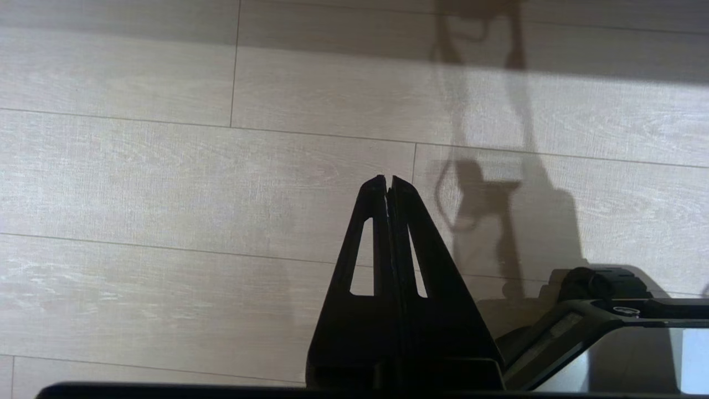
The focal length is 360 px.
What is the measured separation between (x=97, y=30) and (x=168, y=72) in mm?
129

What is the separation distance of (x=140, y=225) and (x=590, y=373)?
0.620m

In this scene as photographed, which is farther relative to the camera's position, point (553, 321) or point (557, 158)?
point (557, 158)

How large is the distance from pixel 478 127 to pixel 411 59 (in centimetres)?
14.6

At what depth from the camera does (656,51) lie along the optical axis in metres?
0.536

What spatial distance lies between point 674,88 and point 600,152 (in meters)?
0.144

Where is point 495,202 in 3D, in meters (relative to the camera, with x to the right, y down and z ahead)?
(0.216, 0.000, 0.556)

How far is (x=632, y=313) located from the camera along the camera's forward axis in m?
0.333

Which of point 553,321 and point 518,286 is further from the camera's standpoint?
point 518,286

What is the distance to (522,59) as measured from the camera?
54.3cm

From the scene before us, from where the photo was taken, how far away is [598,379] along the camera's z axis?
31.9 centimetres

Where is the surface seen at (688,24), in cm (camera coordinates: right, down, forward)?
(49.4, -26.4, 53.2)

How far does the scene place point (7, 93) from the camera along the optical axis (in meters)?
0.563

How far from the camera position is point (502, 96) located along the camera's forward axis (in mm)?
547

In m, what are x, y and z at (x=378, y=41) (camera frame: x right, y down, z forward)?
(0.035, -0.244, 0.546)

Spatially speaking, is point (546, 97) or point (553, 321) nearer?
point (553, 321)

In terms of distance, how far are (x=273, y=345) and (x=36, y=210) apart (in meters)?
0.438

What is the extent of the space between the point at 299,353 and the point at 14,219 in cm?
50.8

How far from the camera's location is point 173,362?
582mm

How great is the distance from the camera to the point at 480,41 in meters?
0.543

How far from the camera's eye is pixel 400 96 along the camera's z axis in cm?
55.0
